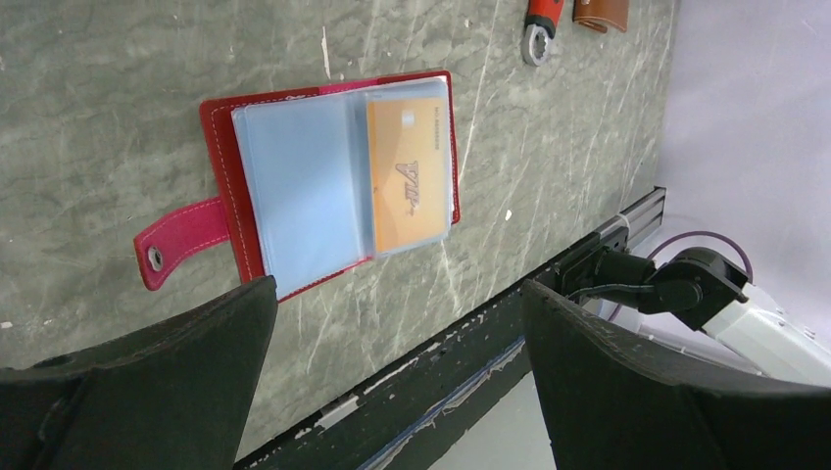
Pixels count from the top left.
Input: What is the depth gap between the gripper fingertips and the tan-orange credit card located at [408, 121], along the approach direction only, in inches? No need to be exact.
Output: 5 in.
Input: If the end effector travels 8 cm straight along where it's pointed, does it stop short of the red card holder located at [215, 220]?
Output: No.
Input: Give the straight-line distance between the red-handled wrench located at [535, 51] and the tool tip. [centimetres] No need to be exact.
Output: 28 cm.
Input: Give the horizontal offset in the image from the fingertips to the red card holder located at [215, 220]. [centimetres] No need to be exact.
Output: 8 cm to the left.
